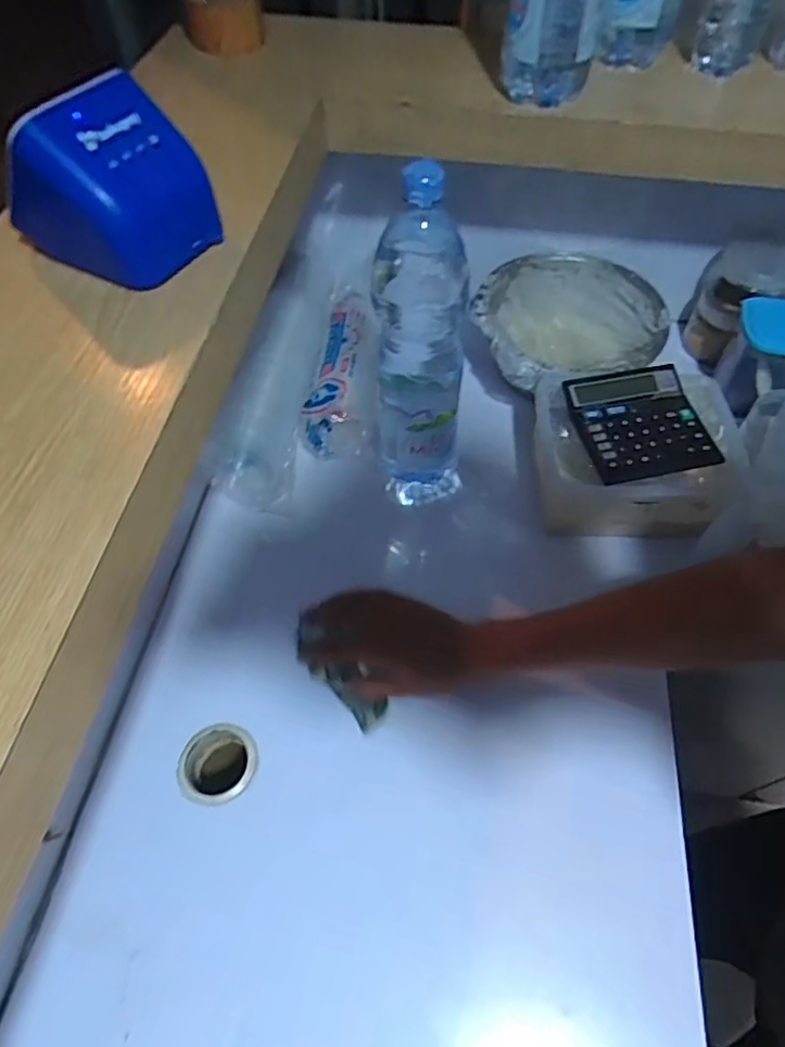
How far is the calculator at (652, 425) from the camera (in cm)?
63.0
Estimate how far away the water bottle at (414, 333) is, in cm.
58.0
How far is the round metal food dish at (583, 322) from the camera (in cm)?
76.2
